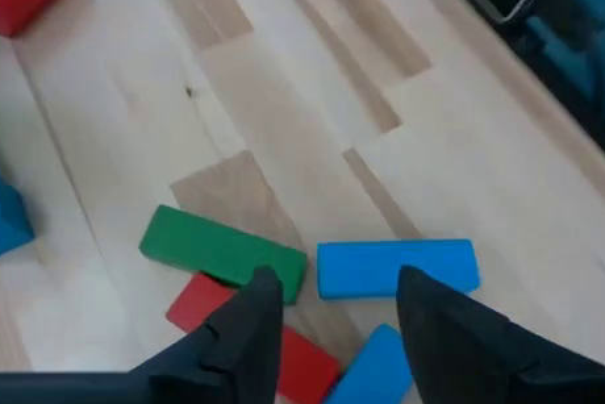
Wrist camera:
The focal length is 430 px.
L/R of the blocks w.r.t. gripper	Left.
